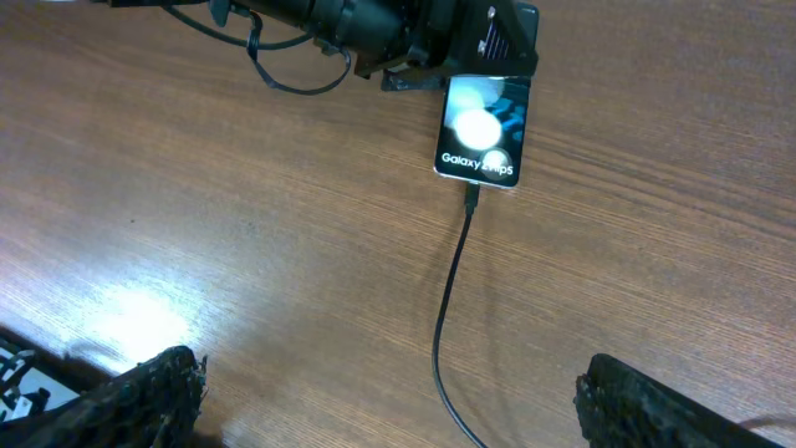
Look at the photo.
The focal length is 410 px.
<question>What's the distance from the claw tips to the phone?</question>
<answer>28.5 centimetres</answer>
